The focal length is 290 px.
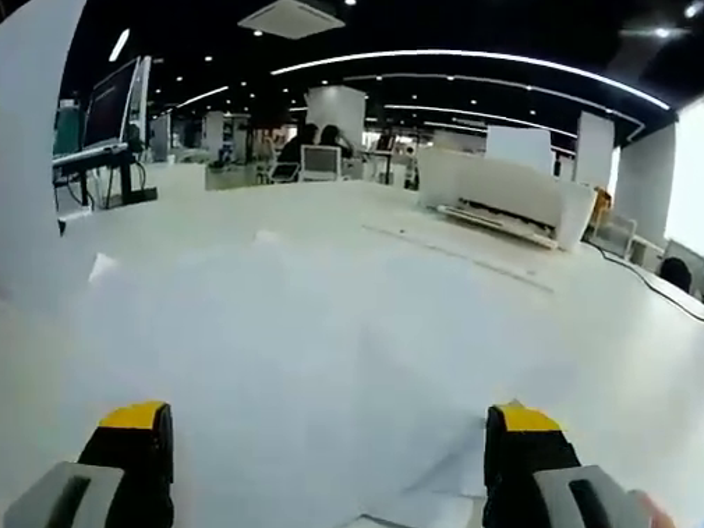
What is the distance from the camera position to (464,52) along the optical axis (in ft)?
9.949

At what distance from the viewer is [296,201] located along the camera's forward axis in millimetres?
602

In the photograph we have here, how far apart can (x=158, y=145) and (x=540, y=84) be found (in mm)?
5871

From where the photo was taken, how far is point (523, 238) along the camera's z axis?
0.537 metres

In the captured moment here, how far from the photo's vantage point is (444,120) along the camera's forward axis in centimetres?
499.0

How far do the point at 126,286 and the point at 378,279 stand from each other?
0.232 metres

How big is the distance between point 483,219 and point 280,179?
3.422m

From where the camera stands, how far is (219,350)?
0.152m

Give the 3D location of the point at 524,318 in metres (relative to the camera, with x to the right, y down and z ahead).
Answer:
(0.158, 0.047, 0.230)

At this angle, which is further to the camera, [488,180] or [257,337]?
[488,180]

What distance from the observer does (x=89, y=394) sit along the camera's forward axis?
9.4 centimetres

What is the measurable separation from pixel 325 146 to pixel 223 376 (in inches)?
121.70

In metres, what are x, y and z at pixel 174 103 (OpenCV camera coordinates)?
(-3.221, -3.076, 4.156)

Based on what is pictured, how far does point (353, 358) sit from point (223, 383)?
0.074 m

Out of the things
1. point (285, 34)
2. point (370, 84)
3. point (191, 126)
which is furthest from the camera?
point (370, 84)

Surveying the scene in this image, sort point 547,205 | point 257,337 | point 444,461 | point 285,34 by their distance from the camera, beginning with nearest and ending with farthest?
point 444,461 < point 257,337 < point 547,205 < point 285,34

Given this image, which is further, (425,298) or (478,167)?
(478,167)

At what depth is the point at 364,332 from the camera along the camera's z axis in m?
0.189

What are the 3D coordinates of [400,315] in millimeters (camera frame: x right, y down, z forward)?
(37, 38, 216)

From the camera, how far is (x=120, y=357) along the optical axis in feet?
0.412

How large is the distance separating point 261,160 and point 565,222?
16.339 ft

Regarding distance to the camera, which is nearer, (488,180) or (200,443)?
(200,443)

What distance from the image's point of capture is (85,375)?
103 millimetres
